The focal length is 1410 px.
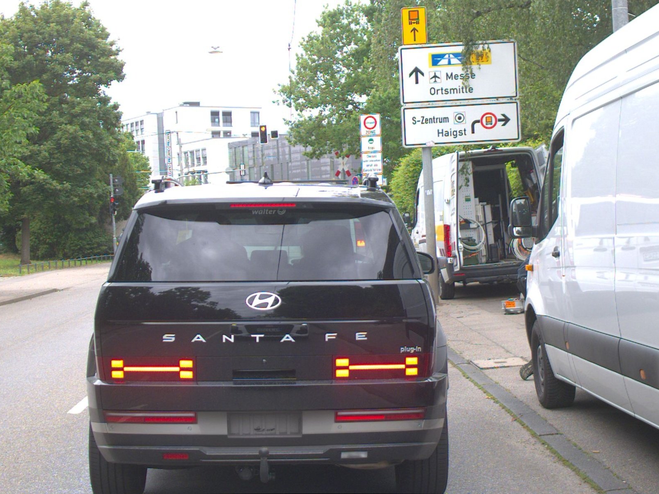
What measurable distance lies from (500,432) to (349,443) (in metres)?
3.74

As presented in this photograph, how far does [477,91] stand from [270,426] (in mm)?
17826

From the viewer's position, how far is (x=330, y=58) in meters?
63.5

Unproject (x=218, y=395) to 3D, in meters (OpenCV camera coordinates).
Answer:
(-0.52, 0.70, 6.66)

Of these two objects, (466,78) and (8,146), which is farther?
(8,146)

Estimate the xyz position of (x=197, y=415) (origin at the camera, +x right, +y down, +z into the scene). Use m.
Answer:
(-0.62, 0.78, 6.60)

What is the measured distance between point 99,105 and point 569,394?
5049 centimetres

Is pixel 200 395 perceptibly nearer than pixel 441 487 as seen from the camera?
Yes

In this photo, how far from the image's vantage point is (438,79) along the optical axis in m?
24.1

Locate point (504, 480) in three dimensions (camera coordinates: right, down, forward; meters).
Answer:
(1.03, 1.37, 8.35)

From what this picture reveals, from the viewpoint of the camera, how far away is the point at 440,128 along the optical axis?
24.1 meters

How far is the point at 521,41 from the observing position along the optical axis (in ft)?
78.2

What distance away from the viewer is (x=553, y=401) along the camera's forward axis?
35.6ft

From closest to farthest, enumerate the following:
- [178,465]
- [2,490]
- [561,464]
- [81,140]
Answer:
[178,465] < [2,490] < [561,464] < [81,140]

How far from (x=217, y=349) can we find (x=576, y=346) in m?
3.66

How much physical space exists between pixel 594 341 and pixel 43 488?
3501mm

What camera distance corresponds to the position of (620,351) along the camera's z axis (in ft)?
27.4

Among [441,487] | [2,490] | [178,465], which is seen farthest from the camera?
[2,490]

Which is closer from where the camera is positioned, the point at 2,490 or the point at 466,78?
the point at 2,490

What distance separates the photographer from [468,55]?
24.0 m

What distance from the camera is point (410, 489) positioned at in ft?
24.3

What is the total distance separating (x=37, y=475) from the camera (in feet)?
27.8

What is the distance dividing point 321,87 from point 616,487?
56.1 metres
